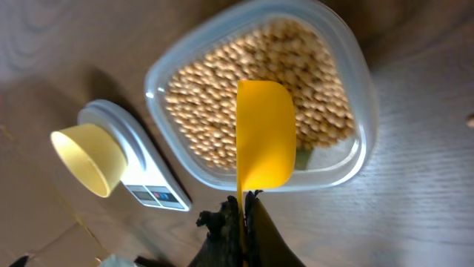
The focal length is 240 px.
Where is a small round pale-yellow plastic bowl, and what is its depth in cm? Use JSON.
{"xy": [87, 148], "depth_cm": 31.3}
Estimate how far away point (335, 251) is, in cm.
28.4
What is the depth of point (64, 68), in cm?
40.4
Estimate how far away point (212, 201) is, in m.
0.371
